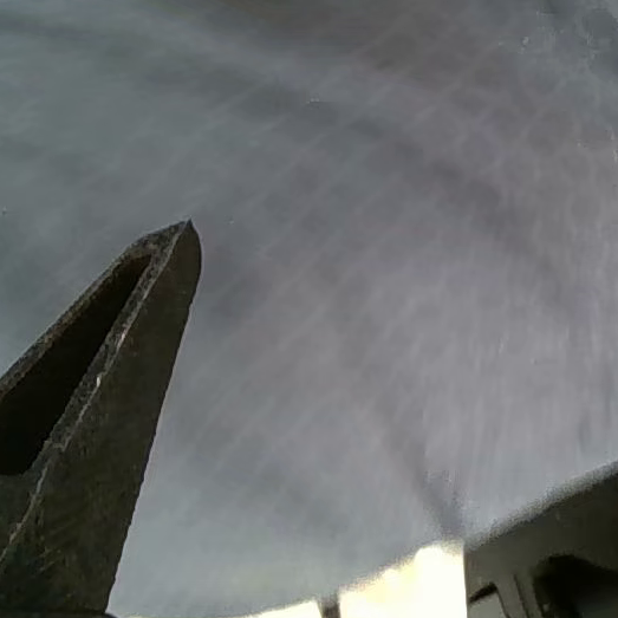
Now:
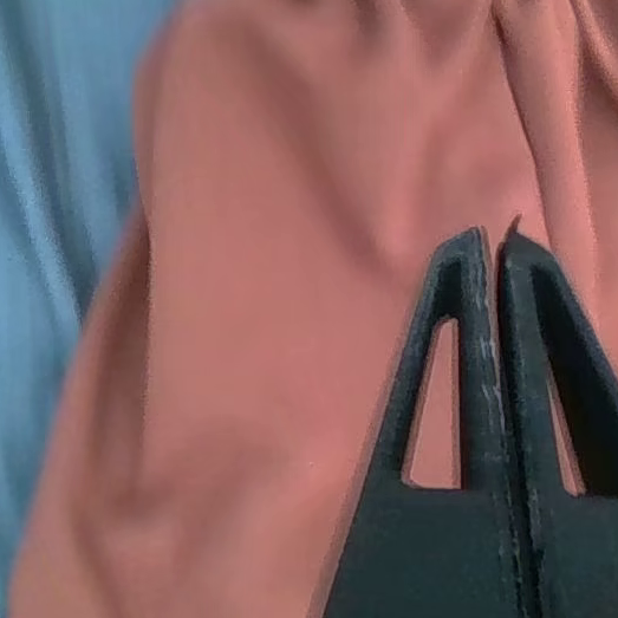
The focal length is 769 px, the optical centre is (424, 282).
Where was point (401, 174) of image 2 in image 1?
out of view
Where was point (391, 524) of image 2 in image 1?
on the gripper
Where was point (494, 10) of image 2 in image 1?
out of view
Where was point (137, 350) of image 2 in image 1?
out of view
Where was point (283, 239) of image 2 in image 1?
out of view
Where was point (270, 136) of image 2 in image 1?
out of view
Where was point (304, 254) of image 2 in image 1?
out of view
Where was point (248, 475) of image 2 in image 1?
out of view
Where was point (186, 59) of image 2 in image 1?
out of view
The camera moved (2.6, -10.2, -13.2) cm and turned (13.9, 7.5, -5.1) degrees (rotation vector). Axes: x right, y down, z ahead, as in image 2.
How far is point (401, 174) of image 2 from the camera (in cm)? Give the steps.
In image 1: out of view, so can't triangulate
Depth ≈ 26.6 cm
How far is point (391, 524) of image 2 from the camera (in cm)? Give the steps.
In image 1: it moves with the camera, so can't triangulate
Depth ≈ 8.0 cm
